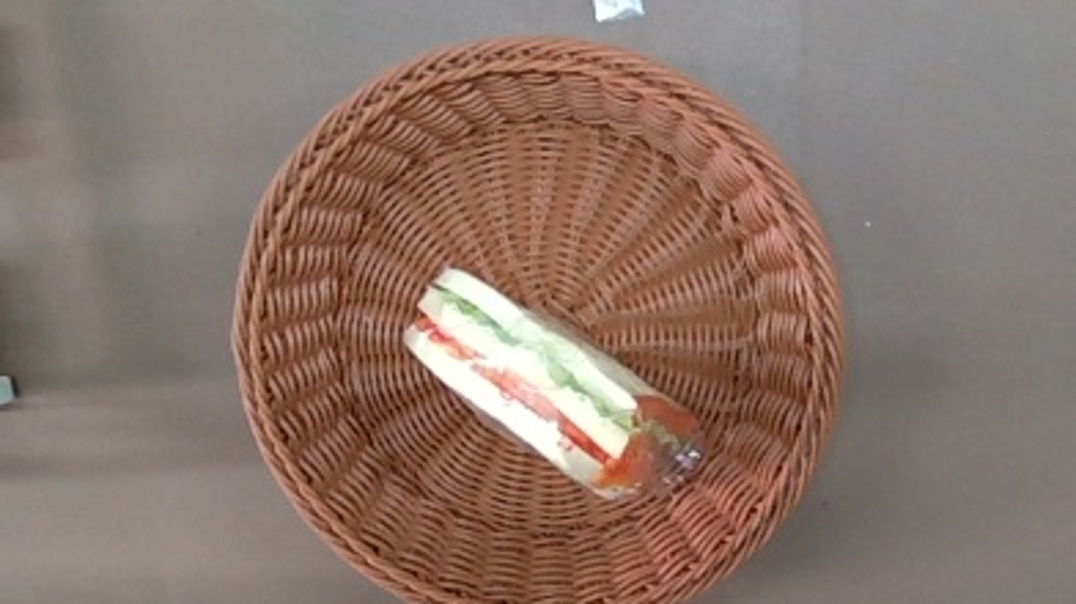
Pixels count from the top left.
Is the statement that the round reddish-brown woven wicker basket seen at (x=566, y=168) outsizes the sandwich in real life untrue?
No

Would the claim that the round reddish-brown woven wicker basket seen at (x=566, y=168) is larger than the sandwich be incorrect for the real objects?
No

